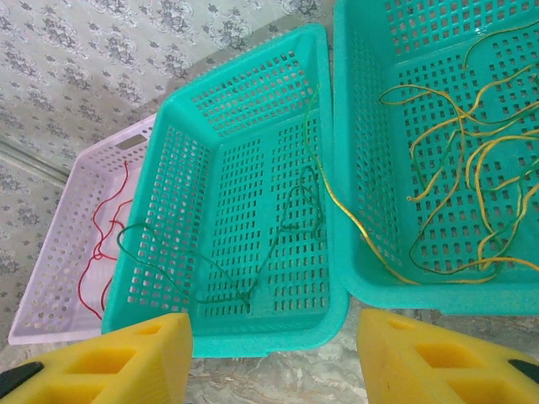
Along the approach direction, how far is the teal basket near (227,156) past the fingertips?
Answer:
Approx. 42.5 cm
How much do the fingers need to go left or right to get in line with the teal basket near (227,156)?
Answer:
6.6 cm to the left
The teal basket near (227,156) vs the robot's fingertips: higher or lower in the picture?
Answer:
Higher
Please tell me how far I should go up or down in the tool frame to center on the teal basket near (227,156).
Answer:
8.1 cm down
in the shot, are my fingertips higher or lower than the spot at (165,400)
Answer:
Higher
